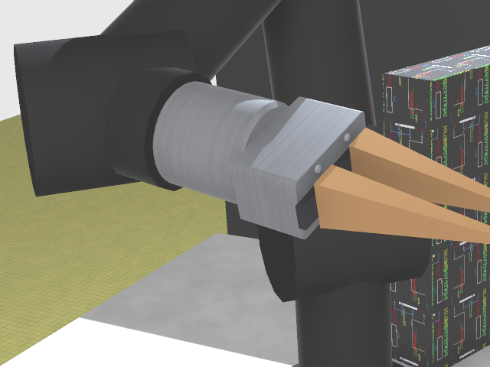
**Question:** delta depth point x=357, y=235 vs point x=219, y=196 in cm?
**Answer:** My estimate is 14.7 cm.

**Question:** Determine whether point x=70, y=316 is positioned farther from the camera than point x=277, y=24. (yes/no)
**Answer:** yes

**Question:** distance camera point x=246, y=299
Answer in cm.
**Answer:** It's 117.0 cm away.

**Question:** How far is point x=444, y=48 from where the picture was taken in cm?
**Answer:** Looks like 118.4 cm.

